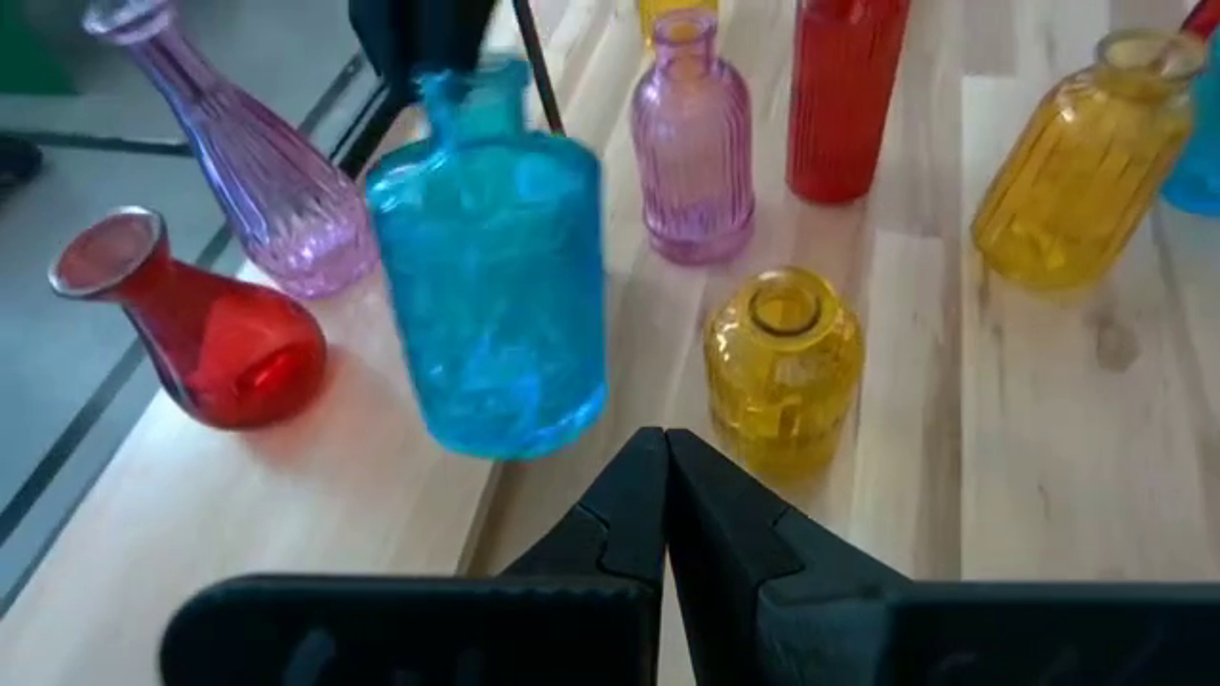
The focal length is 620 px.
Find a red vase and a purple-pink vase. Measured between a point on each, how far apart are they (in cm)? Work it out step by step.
Red vase: pixel (235, 343), depth ~ 26.1 cm
Purple-pink vase: pixel (692, 96), depth ~ 28.6 cm
Gap in the image plane ~ 22.9 cm
Depth gap = 28.6 - 26.1 = 2.5 cm
Straight-line distance = sqrt(gap in the image plane**2 + depth gap**2) = sqrt(22.9**2 + 2.5**2) = 23.0 cm
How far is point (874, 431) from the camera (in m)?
0.286
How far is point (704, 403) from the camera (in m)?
0.310
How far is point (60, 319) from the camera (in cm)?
173.7
